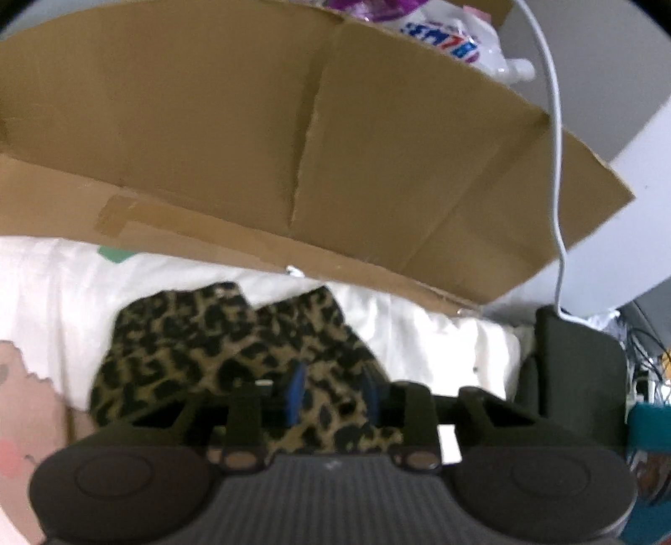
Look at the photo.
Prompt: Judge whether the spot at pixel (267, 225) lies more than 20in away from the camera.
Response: No.

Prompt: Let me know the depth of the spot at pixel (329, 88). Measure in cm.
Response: 16.7cm.

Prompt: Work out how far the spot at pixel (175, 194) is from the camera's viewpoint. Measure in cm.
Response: 28.1cm.

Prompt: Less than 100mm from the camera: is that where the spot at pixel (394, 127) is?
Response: No.

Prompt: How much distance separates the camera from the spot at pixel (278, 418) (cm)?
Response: 9.1cm.

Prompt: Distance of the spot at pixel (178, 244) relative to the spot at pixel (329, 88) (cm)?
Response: 19.7cm.

